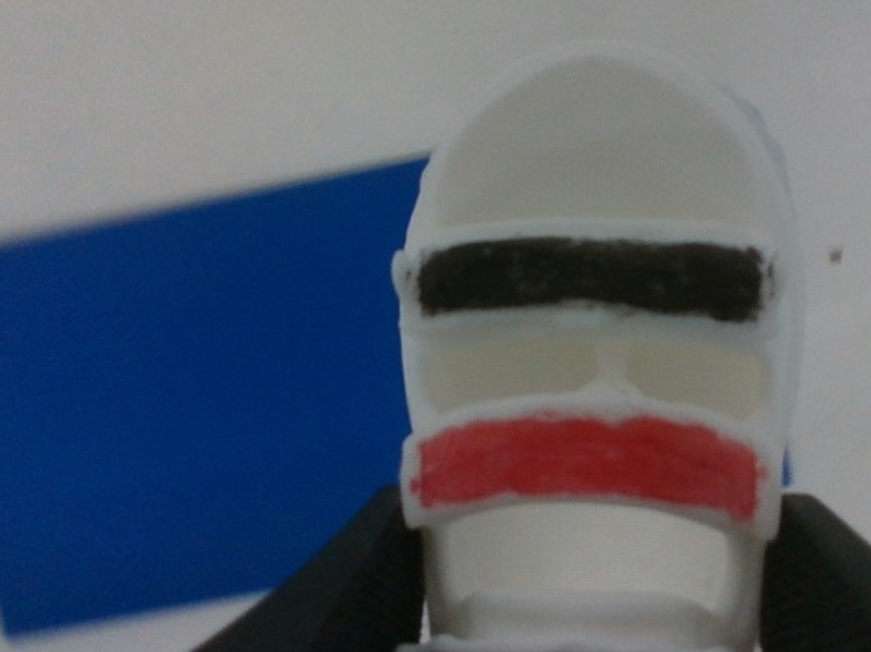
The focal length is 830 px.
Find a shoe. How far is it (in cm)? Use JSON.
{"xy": [590, 396], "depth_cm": 9.1}
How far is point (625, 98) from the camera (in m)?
0.103
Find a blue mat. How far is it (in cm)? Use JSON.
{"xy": [179, 404], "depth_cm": 19.2}
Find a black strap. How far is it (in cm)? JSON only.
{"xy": [588, 277], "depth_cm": 9.3}
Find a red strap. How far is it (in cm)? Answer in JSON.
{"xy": [588, 465], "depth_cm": 8.9}
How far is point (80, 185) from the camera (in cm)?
19.0
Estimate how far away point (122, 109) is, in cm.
18.9
